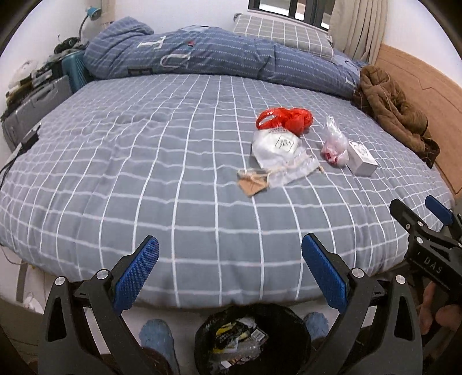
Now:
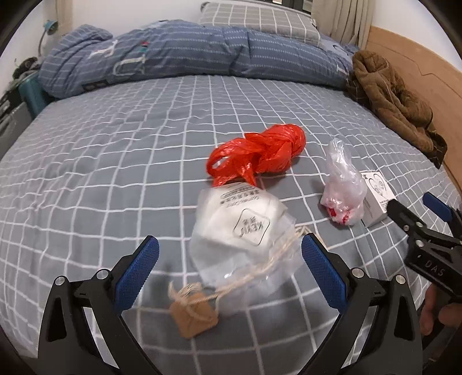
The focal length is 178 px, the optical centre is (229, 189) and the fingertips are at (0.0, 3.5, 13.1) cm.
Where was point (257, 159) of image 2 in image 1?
[285, 121]
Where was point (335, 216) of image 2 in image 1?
[330, 158]
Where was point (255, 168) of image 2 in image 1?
[284, 126]
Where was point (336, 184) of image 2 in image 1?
[330, 139]
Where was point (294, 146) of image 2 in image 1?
[305, 119]
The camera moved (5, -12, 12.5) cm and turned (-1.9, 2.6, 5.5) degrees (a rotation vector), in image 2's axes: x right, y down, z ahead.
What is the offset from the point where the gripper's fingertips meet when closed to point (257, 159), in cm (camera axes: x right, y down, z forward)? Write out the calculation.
Match in image 1: (285, 121)
Lens distortion: too large to triangulate
Estimated depth ≈ 19.2 cm
Right of the camera ≈ 3.1 cm
Down from the camera ≈ -3.4 cm
Offset = (right, down, depth) − fingertips = (3.1, -3.4, 19.2) − (0.0, 3.5, 13.1) = (3.1, -6.9, 6.1) cm
Between the fingers? no
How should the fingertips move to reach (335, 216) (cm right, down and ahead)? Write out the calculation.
Match in image 1: (330, 158)
Lens distortion: too large to triangulate
Estimated depth ≈ 18.2 cm
Right of the camera ≈ 12.5 cm
Down from the camera ≈ 3.2 cm
Offset = (right, down, depth) − fingertips = (12.5, 3.2, 18.2) − (0.0, 3.5, 13.1) = (12.5, -0.3, 5.1) cm
Between the fingers? no
